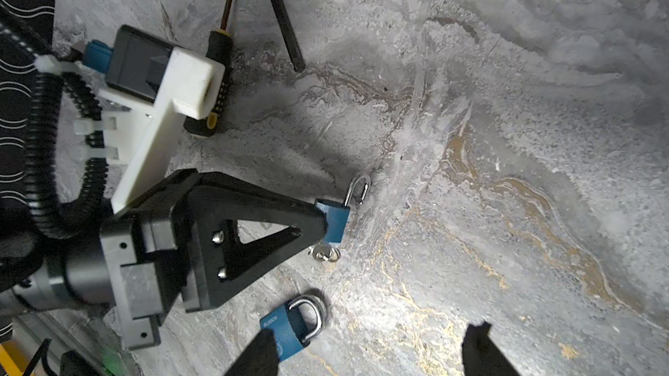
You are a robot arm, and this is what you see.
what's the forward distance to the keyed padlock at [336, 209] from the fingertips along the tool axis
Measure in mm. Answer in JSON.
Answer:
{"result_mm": 116}
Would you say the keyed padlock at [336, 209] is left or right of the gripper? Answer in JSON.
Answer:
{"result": "left"}
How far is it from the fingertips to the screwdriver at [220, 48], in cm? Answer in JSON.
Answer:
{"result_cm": 28.4}
